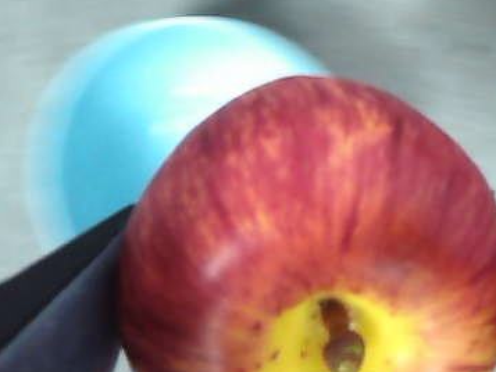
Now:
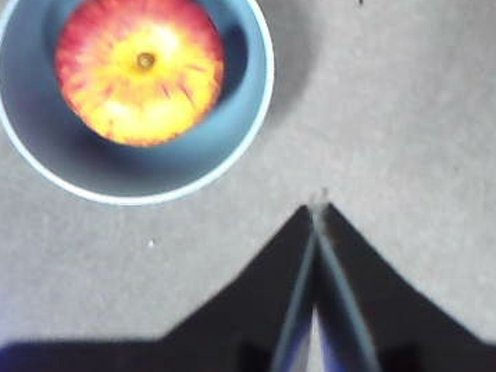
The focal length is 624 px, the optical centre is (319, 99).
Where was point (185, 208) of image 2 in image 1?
hidden
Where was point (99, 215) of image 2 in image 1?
hidden
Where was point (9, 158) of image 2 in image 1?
hidden
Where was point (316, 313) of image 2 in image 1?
on the gripper
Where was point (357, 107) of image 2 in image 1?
hidden
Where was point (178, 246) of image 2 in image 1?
hidden
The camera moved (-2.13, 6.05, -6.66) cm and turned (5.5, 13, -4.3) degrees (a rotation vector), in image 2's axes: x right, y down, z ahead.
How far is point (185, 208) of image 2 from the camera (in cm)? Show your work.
In image 1: hidden, so can't triangulate
Depth ≈ 33.2 cm
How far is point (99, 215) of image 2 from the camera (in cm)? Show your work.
In image 1: hidden, so can't triangulate
Depth ≈ 32.8 cm
